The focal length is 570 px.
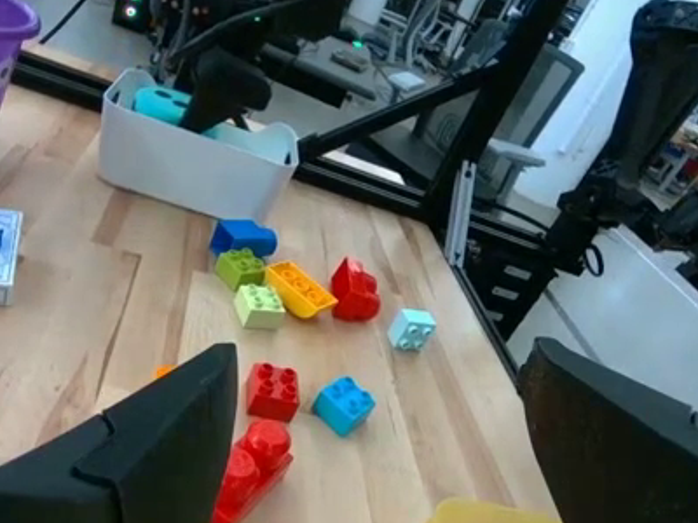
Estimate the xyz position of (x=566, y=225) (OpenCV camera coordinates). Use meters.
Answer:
(0.338, -0.056, 0.894)

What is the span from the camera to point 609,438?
78mm

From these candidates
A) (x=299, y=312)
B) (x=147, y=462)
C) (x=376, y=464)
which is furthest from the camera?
(x=299, y=312)

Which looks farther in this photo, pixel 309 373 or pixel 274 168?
pixel 274 168

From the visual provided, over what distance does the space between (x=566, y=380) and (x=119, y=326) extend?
36.3 cm

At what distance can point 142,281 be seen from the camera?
44.7 centimetres

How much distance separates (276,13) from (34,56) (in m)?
0.410

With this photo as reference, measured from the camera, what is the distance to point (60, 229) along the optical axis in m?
0.458

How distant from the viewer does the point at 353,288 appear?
518 millimetres

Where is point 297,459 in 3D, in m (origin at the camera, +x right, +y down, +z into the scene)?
(-0.033, 0.128, 0.363)

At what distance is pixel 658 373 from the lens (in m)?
2.960

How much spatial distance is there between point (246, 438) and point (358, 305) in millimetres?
225

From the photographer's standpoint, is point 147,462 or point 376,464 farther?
point 376,464

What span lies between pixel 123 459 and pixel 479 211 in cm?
90.8

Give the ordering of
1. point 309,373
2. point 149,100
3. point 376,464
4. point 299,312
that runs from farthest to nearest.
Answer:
point 149,100
point 299,312
point 309,373
point 376,464

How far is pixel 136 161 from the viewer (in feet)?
1.735

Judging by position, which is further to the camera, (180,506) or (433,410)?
(433,410)

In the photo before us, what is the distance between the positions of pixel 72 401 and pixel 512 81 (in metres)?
0.650

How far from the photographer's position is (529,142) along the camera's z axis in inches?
88.24

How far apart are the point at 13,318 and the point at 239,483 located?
19.3 centimetres

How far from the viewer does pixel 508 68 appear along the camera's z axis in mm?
740

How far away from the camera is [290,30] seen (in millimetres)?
474

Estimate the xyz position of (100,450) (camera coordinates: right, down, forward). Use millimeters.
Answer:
(-29, 22, 64)
